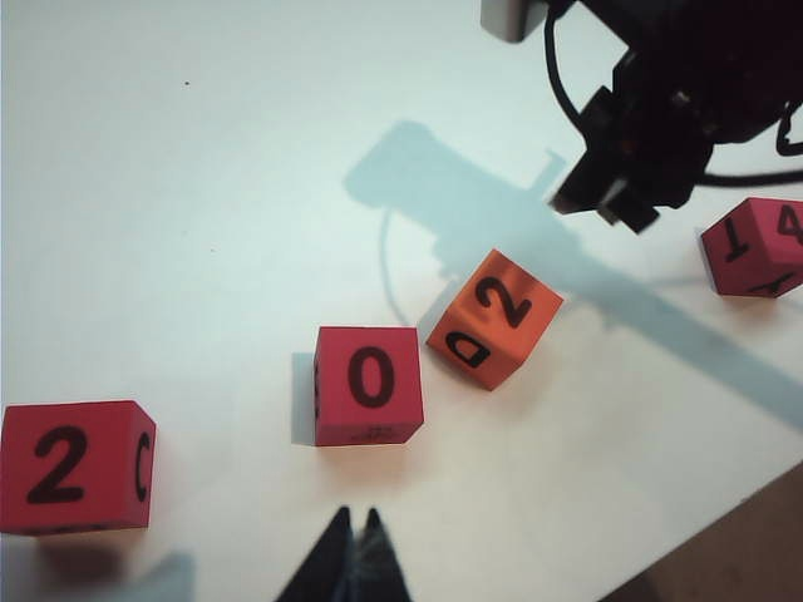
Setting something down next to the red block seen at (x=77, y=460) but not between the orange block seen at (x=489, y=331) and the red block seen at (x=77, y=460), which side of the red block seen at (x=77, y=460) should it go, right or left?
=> left
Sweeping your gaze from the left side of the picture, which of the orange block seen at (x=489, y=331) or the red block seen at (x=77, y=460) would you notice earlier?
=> the red block
